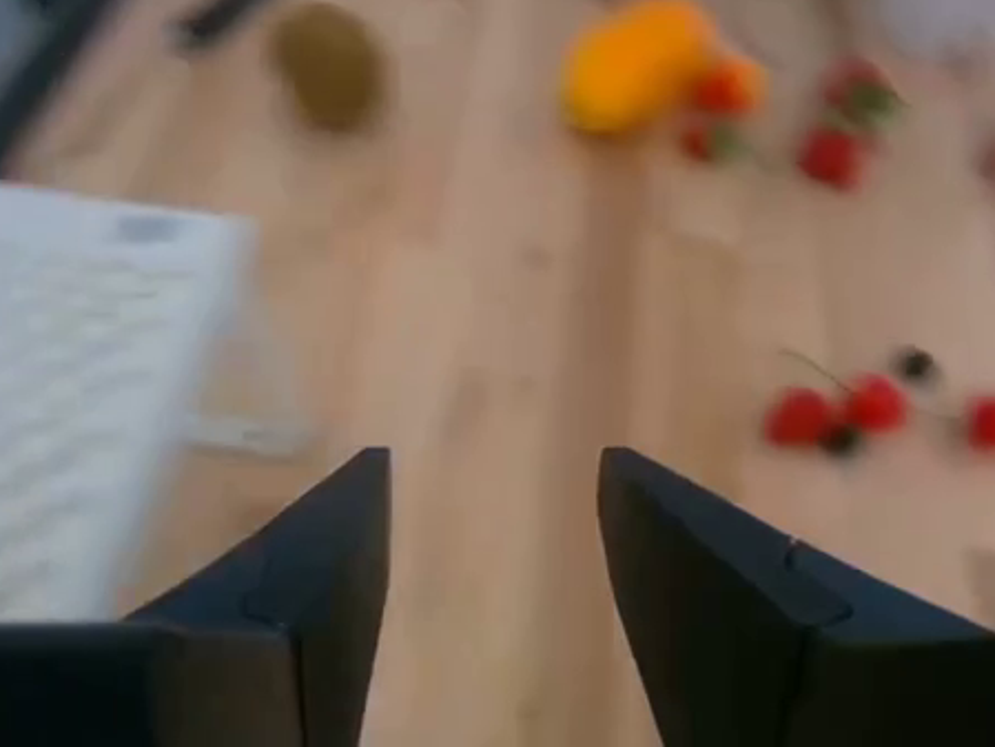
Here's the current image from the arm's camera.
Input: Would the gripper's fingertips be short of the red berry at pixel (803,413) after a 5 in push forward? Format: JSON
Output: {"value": true}
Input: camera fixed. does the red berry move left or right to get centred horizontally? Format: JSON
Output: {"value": "left"}
